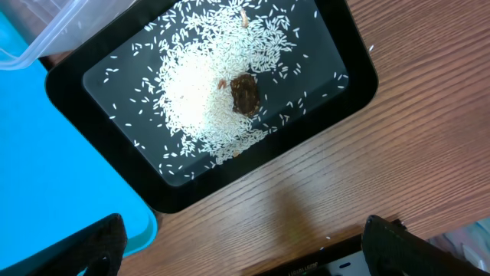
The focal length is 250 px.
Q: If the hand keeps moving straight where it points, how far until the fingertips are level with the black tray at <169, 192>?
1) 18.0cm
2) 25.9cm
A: 1) 18.0cm
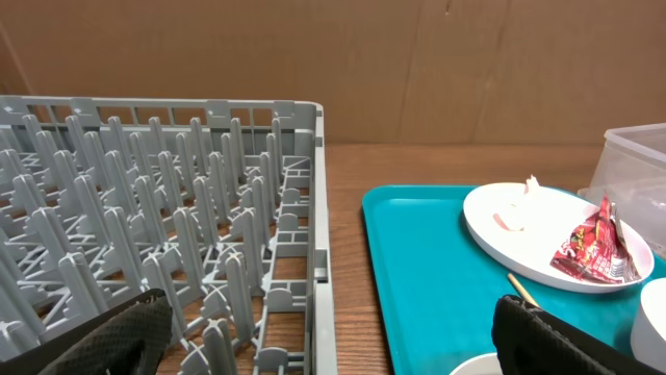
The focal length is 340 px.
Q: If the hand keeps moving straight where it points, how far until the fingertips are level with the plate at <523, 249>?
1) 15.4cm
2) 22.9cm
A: 2) 22.9cm
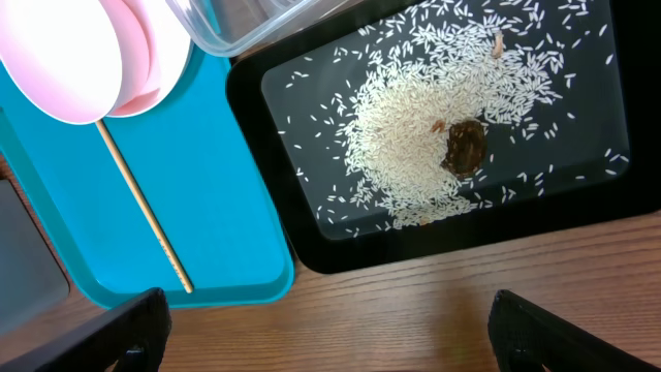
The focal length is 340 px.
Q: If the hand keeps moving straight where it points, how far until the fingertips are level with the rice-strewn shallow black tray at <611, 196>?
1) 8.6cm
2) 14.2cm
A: 2) 14.2cm
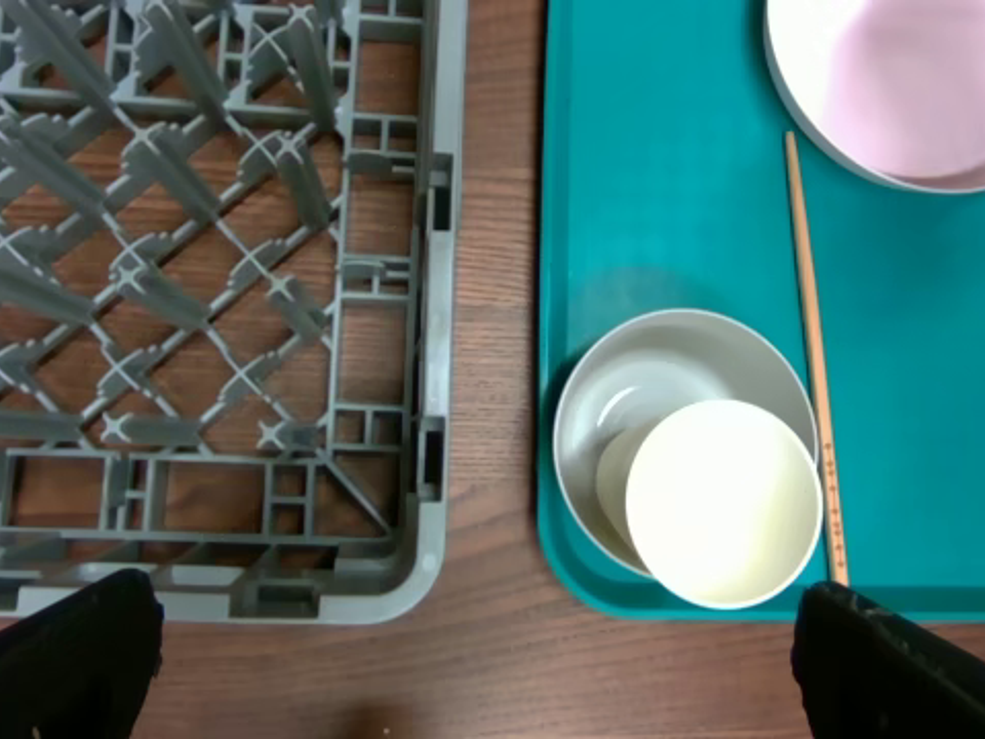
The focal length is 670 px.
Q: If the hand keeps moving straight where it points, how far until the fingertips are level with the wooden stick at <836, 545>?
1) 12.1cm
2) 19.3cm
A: 2) 19.3cm
